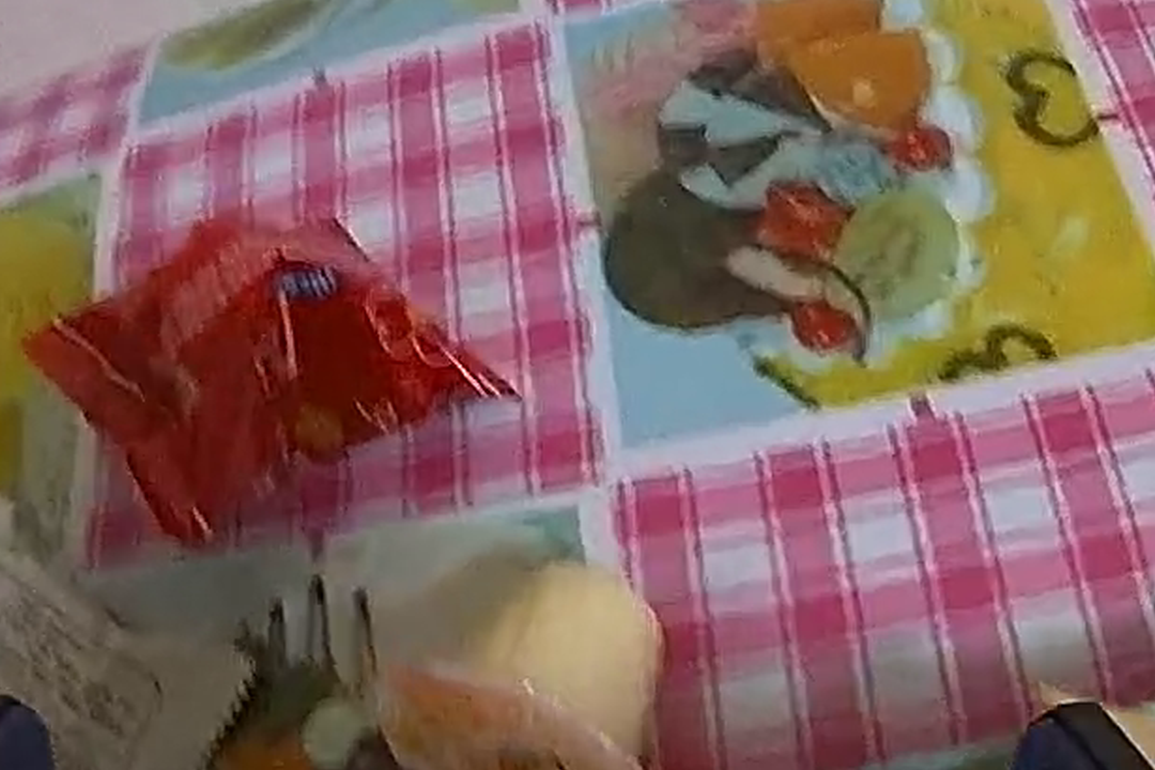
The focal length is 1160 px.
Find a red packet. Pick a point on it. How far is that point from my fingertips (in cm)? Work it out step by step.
Where the fingertips would meet: at (530, 681), depth ≈ 12.9 cm
Red packet: at (256, 352), depth ≈ 20.8 cm
Ahead = object depth − fingertip depth = 20.8 − 12.9 = 7.9 cm
Right of the fingertips ≈ -5.0 cm
Down from the fingertips ≈ -3.8 cm
Distance = √(ahead² + right² + down²) = √(7.9² + (-5.0)² + (-3.8)²) = 10.1 cm
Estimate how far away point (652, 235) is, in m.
0.25
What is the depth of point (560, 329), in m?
0.24
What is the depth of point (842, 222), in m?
0.23
